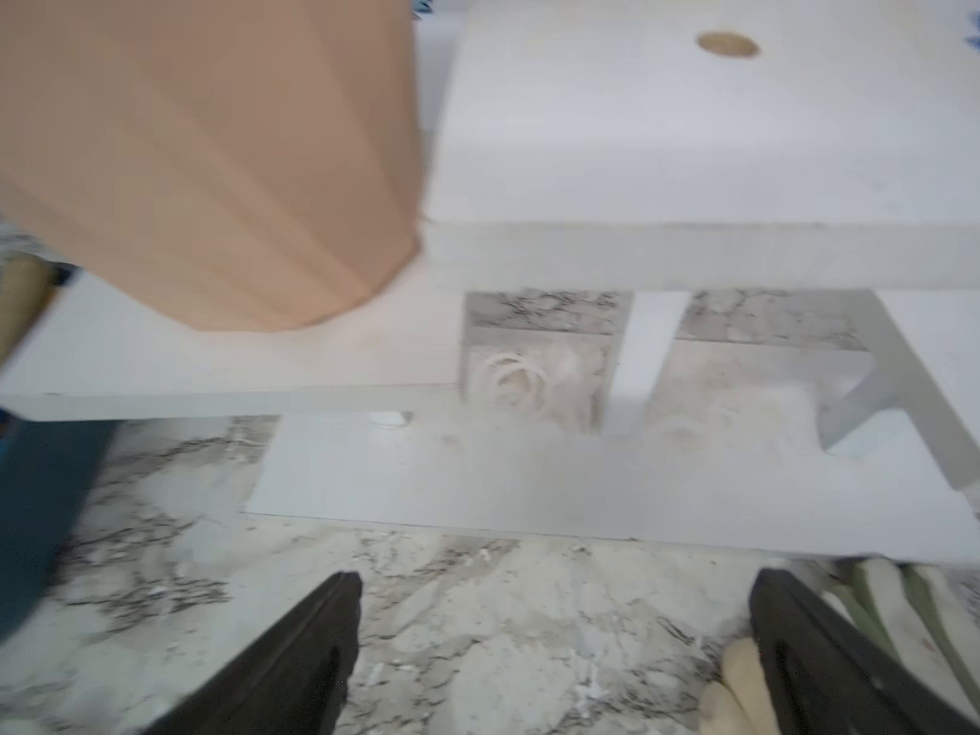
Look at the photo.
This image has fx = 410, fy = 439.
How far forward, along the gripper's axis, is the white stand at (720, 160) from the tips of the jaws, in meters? 0.028m
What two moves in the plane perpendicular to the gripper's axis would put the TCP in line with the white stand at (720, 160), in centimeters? right: 3.3cm, up: 8.5cm
